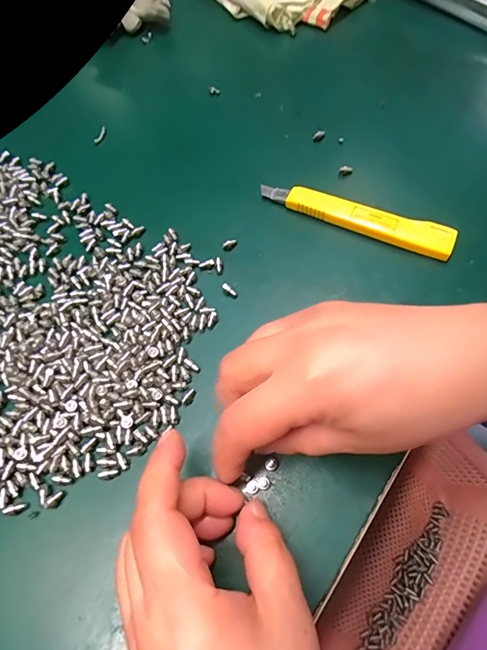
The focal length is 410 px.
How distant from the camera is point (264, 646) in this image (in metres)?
0.14

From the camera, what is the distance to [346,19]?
0.38 meters

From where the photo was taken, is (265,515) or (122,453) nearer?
(265,515)

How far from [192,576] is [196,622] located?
14mm

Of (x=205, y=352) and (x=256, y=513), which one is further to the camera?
(x=205, y=352)

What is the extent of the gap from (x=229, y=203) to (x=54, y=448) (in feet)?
0.62

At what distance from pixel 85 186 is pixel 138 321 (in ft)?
0.41

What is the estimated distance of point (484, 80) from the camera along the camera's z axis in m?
0.34

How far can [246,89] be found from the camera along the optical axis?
1.136 feet

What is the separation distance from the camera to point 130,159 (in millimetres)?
322

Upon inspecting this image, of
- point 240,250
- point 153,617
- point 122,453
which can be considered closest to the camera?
point 153,617

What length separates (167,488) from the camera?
0.17m

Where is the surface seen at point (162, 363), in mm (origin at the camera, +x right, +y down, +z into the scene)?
(-46, 23, 244)

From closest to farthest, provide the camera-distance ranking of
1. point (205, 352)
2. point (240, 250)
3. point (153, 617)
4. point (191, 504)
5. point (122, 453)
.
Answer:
point (153, 617) < point (191, 504) < point (122, 453) < point (205, 352) < point (240, 250)

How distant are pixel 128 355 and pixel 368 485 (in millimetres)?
151

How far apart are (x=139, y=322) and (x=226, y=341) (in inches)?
2.14

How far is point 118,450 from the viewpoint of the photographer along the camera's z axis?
0.23 metres

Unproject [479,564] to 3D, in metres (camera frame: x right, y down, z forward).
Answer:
(0.201, 0.204, 0.324)

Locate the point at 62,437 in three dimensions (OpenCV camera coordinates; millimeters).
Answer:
(-97, 62, 230)

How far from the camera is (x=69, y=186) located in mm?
316

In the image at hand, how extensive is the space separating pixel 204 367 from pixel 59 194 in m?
0.17

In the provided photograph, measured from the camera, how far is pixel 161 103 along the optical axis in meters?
0.34
